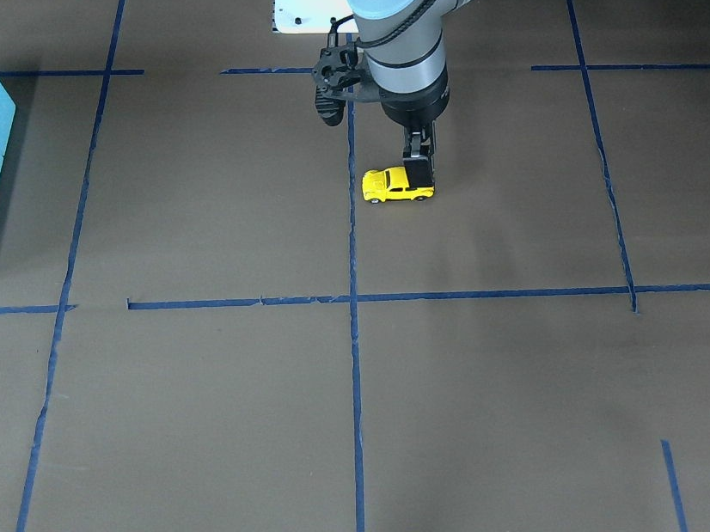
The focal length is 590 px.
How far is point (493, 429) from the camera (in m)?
0.769
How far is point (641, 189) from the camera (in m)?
0.926
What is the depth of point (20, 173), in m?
0.888
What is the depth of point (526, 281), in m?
0.851
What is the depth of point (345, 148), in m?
0.931
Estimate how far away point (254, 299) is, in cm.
82.7
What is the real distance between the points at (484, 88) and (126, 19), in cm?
62.1
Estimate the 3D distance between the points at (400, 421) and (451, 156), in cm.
40.8
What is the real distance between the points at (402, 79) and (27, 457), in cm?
65.0
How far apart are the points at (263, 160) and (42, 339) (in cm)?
38.9
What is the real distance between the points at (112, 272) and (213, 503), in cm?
34.6
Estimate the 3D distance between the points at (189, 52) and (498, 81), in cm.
52.5
